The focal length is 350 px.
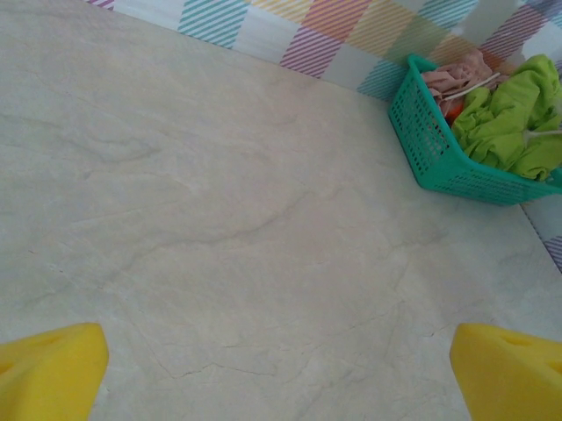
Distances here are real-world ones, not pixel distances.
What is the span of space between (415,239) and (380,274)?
0.369ft

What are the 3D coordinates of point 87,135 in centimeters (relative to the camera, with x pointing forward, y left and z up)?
(35.3, 19.5, 7.9)

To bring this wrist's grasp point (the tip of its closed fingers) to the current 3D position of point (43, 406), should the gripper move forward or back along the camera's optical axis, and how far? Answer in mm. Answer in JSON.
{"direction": "back", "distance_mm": 23}

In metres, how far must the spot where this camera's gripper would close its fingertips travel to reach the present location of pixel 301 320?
0.28

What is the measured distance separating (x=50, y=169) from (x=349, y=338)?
1.130 ft

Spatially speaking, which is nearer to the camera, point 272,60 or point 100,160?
point 100,160

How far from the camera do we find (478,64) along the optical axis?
61.0cm

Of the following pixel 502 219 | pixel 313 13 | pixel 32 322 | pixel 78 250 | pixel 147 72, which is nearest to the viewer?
pixel 32 322

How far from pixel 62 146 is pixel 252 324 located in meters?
0.25

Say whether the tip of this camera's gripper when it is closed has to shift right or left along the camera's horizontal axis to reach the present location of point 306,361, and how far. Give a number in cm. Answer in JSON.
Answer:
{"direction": "right", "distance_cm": 2.9}

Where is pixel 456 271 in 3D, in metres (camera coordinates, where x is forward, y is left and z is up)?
(0.526, -0.277, -0.092)

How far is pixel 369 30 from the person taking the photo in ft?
1.87

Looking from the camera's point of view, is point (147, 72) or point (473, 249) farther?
point (473, 249)

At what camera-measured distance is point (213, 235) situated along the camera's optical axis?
0.36 meters

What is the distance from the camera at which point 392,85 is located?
26.96 inches

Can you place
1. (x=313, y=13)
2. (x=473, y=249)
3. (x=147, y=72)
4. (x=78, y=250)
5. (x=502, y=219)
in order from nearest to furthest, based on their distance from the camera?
(x=78, y=250) → (x=147, y=72) → (x=313, y=13) → (x=473, y=249) → (x=502, y=219)

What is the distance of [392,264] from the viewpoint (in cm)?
46.7

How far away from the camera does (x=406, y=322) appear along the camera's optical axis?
0.42 meters

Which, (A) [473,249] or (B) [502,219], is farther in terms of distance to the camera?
(B) [502,219]

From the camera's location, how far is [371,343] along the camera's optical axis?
383 mm

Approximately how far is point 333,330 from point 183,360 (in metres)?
0.16

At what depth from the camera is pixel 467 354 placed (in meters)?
0.09

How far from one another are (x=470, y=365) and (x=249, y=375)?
254 mm

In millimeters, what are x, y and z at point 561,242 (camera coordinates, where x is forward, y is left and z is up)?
(731, -612, -66)

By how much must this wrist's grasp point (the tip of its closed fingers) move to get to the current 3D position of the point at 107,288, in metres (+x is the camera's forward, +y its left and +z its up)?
(0.195, 0.142, -0.029)

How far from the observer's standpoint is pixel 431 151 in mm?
561

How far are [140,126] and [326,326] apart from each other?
30.3 cm
